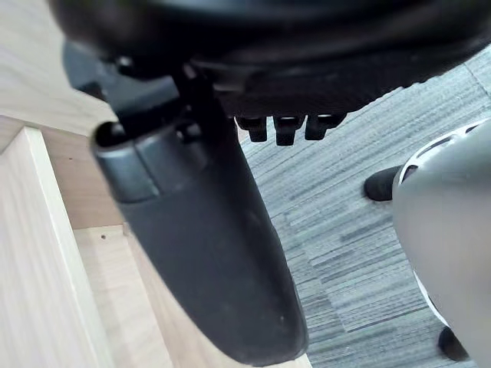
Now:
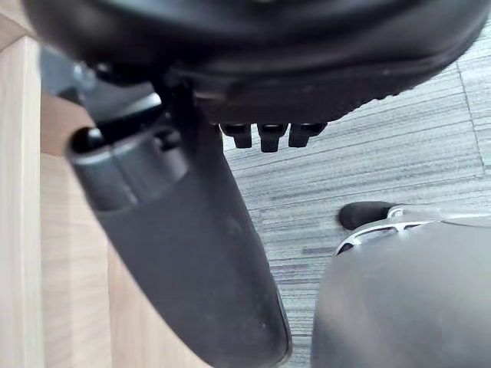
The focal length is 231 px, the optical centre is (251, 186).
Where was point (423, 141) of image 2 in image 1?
[419, 92]
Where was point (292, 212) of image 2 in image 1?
[316, 205]
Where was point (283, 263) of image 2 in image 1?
[326, 257]
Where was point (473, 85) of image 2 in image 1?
hidden
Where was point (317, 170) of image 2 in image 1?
[326, 156]
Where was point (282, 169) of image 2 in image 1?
[291, 167]
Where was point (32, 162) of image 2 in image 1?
[61, 240]
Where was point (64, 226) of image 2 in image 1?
[101, 295]
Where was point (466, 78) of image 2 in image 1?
hidden
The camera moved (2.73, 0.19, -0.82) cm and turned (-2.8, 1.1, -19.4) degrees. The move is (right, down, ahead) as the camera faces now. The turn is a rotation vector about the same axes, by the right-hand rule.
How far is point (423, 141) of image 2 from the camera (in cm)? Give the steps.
Same point in image 1: (419, 92)
Lens distortion: small
With the camera's turn undone = (419, 92) rotated by (2.8, -1.1, 19.4) degrees = (438, 141)
Parallax in x = 438 - 423 = 15 px
Pixels from centre = 438 - 251 = 187 px
Depth = (focal length · move right - pixels from centre · move ahead) / parallax = (231 · 2.73 - 187 · (-0.82)) / 15 = (630.63 - (-153.34)) / 15 = 783.97 / 15 = 52.3 cm
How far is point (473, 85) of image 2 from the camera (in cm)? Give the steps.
Same point in image 1: hidden, so can't triangulate
Depth by eye ≈ 49.4 cm
